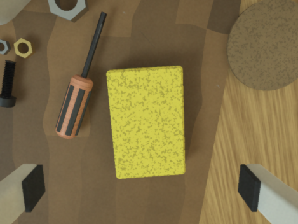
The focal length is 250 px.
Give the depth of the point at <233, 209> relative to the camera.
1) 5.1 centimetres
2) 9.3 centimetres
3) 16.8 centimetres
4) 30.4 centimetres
4) 30.4 centimetres
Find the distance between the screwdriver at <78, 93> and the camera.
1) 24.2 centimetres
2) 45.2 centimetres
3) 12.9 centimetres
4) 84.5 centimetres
1) 24.2 centimetres
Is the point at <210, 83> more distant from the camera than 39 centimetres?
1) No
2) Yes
1) No
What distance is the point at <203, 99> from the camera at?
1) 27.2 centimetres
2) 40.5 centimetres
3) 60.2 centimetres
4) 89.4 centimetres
1) 27.2 centimetres
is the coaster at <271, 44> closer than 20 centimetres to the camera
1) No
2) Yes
1) No
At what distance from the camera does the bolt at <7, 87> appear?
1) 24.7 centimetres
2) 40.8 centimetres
1) 24.7 centimetres
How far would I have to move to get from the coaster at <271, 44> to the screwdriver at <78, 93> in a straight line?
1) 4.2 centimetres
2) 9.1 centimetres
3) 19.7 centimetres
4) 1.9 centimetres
3) 19.7 centimetres
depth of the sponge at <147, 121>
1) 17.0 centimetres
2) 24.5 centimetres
2) 24.5 centimetres
